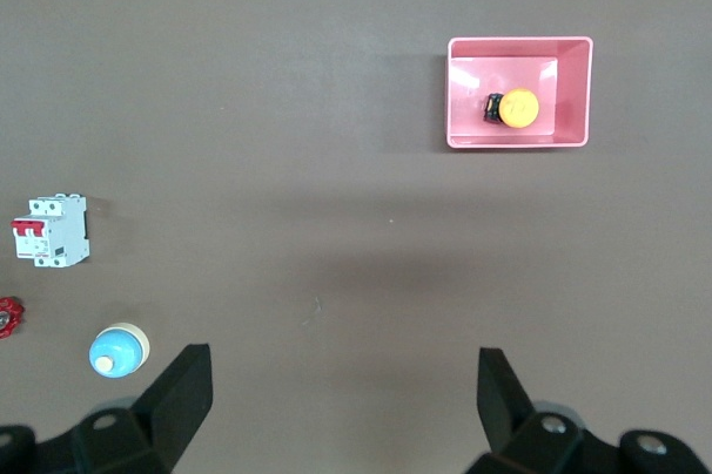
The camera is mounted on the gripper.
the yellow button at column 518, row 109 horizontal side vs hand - right
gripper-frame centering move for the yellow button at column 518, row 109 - right: 5.9 in, then up: 4.3 in
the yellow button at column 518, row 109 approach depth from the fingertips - 11.6 in
